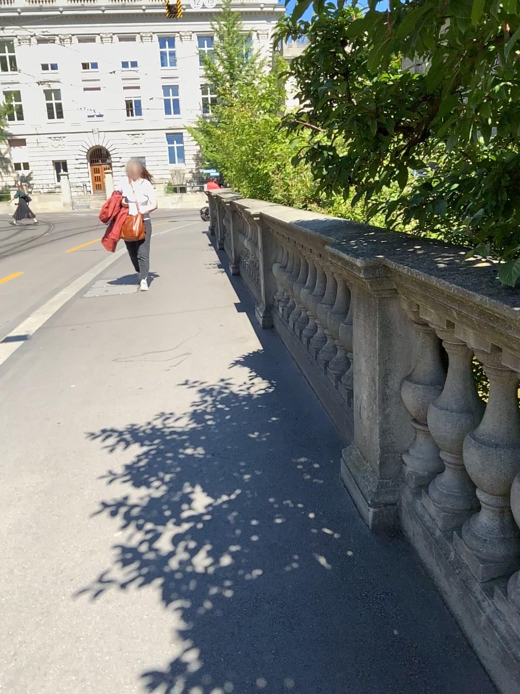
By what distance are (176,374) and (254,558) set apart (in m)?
2.24

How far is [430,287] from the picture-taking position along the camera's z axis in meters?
1.60

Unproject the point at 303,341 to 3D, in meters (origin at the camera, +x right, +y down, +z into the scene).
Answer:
(0.29, -0.02, 3.93)

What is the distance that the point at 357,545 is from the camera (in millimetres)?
2146

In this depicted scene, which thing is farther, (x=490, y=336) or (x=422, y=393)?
(x=422, y=393)

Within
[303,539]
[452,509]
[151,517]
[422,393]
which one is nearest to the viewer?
[452,509]

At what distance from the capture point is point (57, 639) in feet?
5.93

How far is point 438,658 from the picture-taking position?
1.63m

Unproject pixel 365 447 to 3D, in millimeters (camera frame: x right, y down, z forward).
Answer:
(414, 405, 2283)

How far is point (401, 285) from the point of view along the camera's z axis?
1837 millimetres

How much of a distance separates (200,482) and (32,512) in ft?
2.43

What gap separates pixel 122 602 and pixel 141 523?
18.0 inches

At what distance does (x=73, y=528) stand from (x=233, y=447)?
35.7 inches

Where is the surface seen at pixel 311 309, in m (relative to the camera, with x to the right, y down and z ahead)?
(0.32, -0.23, 3.71)

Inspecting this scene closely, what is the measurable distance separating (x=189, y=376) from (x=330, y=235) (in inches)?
72.5

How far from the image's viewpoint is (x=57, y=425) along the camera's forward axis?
3.41 metres

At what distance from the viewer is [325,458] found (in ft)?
9.27

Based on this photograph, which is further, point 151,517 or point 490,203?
point 151,517

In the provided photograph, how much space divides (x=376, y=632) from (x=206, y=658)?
1.69ft

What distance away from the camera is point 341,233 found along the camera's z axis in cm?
257

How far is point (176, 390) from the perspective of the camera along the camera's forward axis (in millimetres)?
3875

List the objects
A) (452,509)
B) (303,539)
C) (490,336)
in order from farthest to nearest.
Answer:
(303,539) → (452,509) → (490,336)

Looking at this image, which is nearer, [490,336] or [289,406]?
[490,336]
